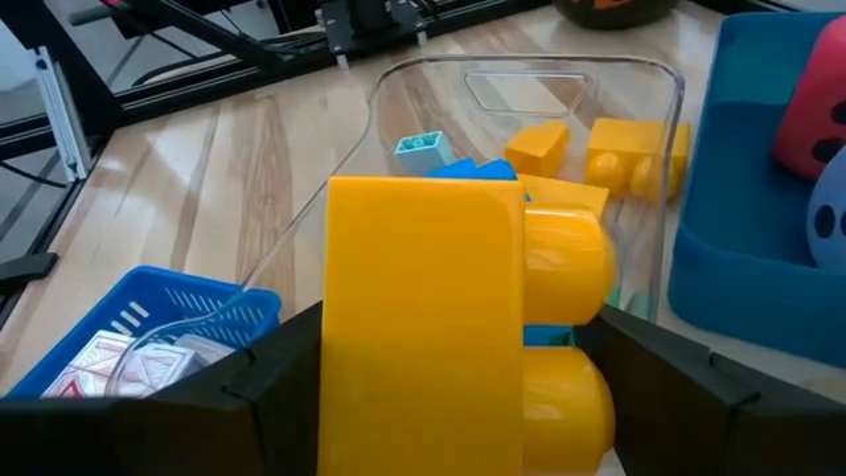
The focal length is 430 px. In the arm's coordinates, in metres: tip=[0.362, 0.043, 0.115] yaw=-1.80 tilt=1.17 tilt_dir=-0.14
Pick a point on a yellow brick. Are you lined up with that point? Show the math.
Yellow brick: at (455, 317)
Spot straight below the gripper: (464, 314)
Gap right in the picture ≈ 0.001 m
Gap up in the picture ≈ -0.021 m
Picture right, in the arm's axes = (cos(yaw), sin(yaw)) = (cos(-1.80), sin(-1.80)) = (-0.227, -0.974)
Picture up, in the arm's axes = (-sin(yaw), cos(yaw)) = (0.974, -0.227)
Move = gap right * picture right + gap up * picture up = 0.001 * (-0.227, -0.974) + (-0.021) * (0.974, -0.227) = (-0.021, 0.004) m
Goal = tip + move = (0.362, 0.043) + (-0.021, 0.004) = (0.341, 0.047) m
Length of the move = sqrt((-0.021)^2 + 0.004^2) = 0.021 m
Lined up (within 0.02 m)? 0.021 >= 0.02, so no
